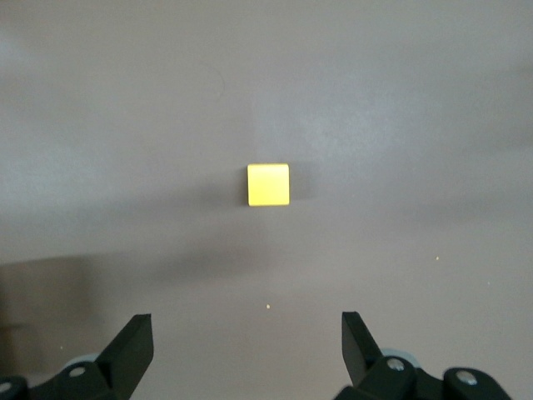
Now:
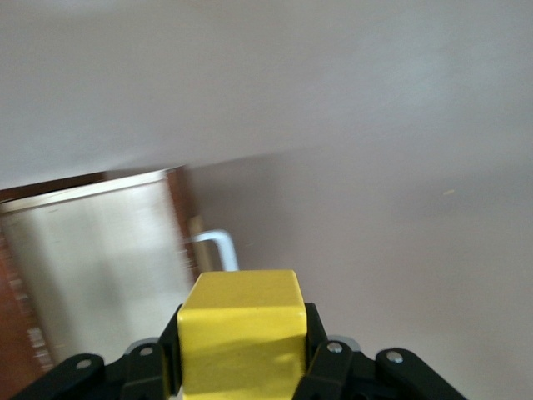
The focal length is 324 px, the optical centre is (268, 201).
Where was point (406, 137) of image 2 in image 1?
[223, 249]
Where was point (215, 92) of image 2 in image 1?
[25, 190]
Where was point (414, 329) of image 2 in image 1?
out of view
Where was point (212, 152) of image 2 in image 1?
[22, 251]
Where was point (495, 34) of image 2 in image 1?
[308, 154]
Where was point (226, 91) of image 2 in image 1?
[37, 190]
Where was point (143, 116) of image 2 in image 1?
out of view
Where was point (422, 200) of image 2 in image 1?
[241, 314]
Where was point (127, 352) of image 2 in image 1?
on the gripper
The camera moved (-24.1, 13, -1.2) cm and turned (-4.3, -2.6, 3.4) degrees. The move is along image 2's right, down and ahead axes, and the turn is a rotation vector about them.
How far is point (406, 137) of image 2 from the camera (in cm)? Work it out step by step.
Match in image 1: (223, 249)
Lens distortion: small
Corrected for the turn = (223, 249) rotated by (4.3, 2.6, -3.4) degrees = (240, 226)
Shift in x = 240 - 406 = -166 px
Pixels from centre = 240 - 268 = -28 px
Depth = (focal length * move right - pixels from centre * move ahead) / shift = (324 * (-24.1) - (-28) * (-1.2)) / (-166) = (-7808.4 - 33.6) / (-166) = -7842 / (-166) = 47.2 cm
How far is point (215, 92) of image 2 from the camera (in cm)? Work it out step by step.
Match in image 1: (25, 190)
Lens distortion: small
Corrected for the turn = (25, 190) rotated by (4.3, 2.6, -3.4) degrees = (45, 180)
Shift in x = 45 - 215 = -170 px
Pixels from centre = 45 - 268 = -223 px
Depth = (focal length * move right - pixels from centre * move ahead) / shift = (324 * (-24.1) - (-223) * (-1.2)) / (-170) = (-7808.4 - 267.6) / (-170) = -8076 / (-170) = 47.5 cm
